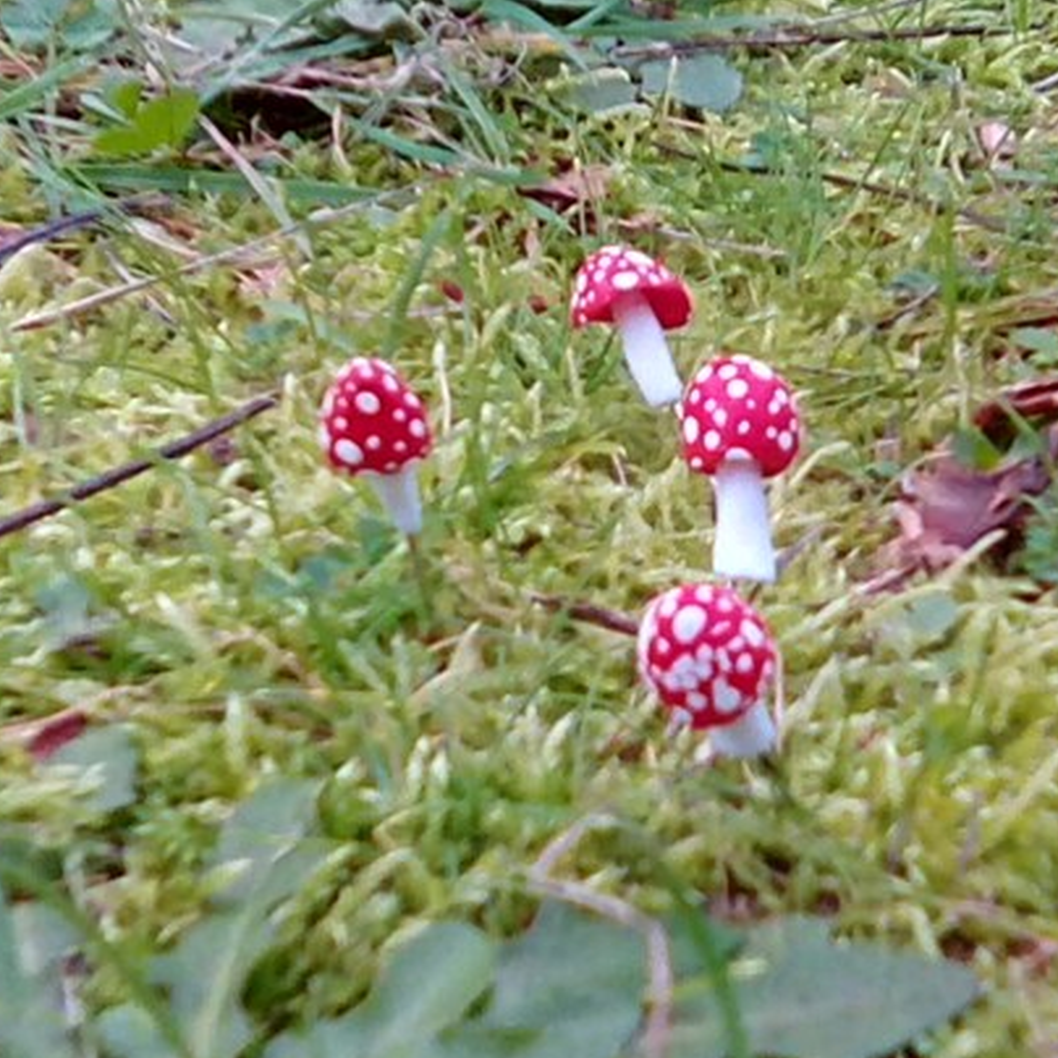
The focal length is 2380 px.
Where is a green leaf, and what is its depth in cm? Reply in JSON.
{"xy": [818, 1004], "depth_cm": 20.9}
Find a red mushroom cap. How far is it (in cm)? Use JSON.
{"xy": [705, 653], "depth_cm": 21.7}
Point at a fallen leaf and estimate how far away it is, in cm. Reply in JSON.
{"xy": [1054, 396], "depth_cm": 29.5}
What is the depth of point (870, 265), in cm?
33.1
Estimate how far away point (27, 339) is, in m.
0.310
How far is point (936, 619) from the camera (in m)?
0.258
